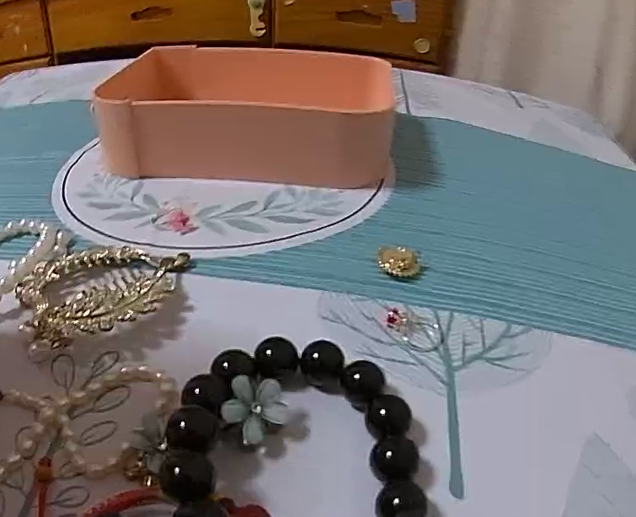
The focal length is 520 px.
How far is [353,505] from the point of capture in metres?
0.138

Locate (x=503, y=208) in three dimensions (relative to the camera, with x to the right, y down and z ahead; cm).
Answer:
(10.7, -3.3, 28.8)

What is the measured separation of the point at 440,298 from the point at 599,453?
0.303 feet

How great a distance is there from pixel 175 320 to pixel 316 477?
0.086 metres

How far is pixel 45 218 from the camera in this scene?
0.837 feet

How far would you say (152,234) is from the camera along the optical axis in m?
0.242

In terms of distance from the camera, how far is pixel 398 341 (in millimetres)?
194

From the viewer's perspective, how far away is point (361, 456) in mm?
152

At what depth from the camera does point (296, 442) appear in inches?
6.09

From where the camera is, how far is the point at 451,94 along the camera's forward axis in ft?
1.508

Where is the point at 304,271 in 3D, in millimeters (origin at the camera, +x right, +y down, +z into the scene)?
(-6, 6, 223)

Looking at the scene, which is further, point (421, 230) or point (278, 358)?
point (421, 230)

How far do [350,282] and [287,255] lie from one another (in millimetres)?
32

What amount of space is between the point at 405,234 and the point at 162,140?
14.0 centimetres

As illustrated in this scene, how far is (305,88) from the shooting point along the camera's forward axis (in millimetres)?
375

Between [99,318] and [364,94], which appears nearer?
[99,318]

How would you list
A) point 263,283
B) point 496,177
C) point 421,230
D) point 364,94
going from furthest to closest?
point 364,94
point 496,177
point 421,230
point 263,283

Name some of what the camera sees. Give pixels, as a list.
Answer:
- black bead bracelet (300,472)
